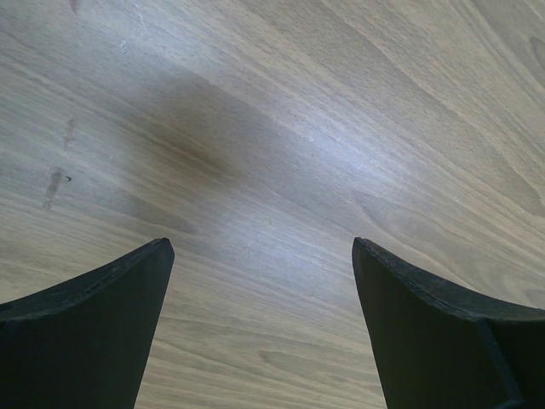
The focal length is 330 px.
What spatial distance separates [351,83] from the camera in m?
0.198

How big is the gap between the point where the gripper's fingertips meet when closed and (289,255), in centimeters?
7.9

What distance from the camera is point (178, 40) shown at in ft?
0.549

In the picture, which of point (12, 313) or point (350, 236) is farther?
point (350, 236)

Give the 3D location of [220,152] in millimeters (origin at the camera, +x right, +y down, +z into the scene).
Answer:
(-31, -33, 191)

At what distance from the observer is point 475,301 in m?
0.078

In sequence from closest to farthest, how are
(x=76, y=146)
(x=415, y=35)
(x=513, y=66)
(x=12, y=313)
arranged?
(x=12, y=313) → (x=76, y=146) → (x=415, y=35) → (x=513, y=66)

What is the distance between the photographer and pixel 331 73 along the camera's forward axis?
0.634ft

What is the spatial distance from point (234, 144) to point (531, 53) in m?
0.212

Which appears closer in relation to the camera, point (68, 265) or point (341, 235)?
point (68, 265)

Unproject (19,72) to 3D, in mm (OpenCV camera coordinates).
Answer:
(-120, -64, 154)

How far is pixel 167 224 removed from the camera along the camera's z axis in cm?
19.6

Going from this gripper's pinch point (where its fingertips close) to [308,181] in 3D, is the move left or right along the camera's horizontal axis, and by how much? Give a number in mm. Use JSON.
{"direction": "right", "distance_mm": 27}

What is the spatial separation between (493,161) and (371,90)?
11.8 centimetres

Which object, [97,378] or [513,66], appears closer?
[97,378]

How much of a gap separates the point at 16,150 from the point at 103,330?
12.5cm

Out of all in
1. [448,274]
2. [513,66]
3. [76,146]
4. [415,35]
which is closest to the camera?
[76,146]

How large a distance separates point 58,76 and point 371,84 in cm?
16.9

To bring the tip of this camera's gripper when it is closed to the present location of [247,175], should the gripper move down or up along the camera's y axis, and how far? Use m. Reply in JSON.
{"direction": "up", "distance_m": 0.037}

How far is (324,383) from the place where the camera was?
0.274 meters

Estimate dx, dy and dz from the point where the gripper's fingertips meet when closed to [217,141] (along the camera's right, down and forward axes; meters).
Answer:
(-0.027, -0.055, 0.039)

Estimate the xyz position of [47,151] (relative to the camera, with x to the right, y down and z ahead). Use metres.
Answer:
(-0.116, -0.029, 0.168)

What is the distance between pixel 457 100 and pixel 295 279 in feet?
0.533

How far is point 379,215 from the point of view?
9.20 inches

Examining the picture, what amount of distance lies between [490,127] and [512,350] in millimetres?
230

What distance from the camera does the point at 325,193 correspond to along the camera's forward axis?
0.217 m

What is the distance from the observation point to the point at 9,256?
17.9cm
